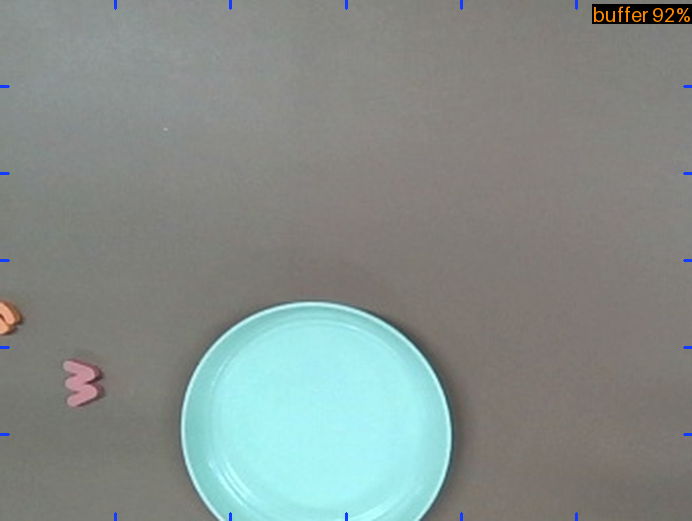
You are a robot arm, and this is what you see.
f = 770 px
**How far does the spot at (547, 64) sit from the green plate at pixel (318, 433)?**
Roughly 31.8 centimeters in a straight line.

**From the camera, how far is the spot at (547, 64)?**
Its depth is about 53.0 centimeters.

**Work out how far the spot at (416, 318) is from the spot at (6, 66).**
35.0 centimeters or so.

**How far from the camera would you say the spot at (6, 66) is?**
It's 59.5 centimeters away.

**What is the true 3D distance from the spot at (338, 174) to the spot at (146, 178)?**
My estimate is 14.2 centimeters.

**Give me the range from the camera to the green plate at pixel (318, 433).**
The green plate at pixel (318, 433) sits about 58.1 centimeters away.

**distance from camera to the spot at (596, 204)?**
The depth is 53.4 centimeters.

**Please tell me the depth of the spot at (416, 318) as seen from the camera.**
56.3 centimeters, roughly.

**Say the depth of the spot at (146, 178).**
The depth is 58.6 centimeters.

